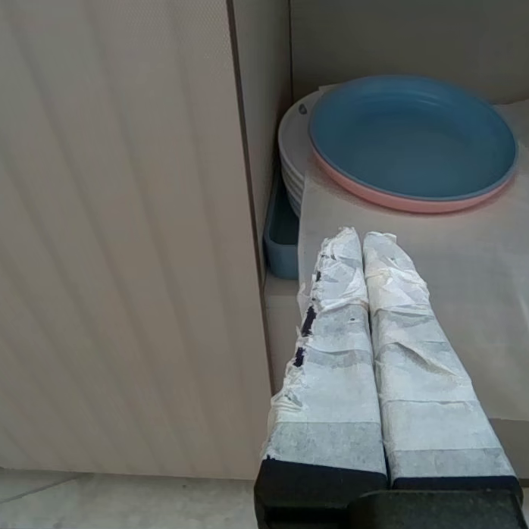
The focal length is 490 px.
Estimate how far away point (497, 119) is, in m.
0.47
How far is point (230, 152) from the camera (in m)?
0.30
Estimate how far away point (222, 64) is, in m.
0.26
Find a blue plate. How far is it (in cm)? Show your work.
Pixel: (414, 139)
Opposite edges: (313, 112), (514, 163)
Apparent span = √((514 - 313)² + (163 - 112)²) = 207 px
Physical span ≈ 18.8 cm
Distance from the camera = focal length × physical span / apparent span = 490 × 18.8 / 207 = 44.5 cm
